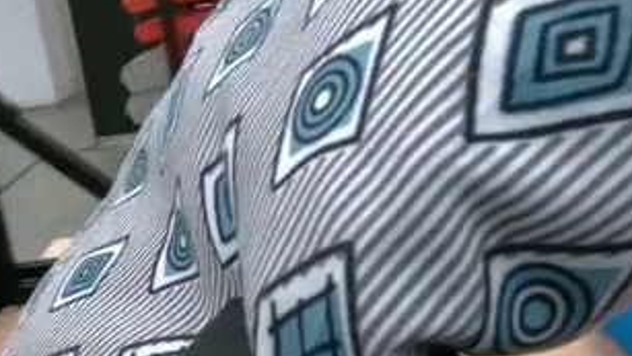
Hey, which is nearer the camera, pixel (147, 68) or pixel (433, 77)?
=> pixel (433, 77)
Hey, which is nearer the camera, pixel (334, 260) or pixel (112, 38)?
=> pixel (334, 260)
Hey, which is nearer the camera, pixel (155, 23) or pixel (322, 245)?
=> pixel (322, 245)
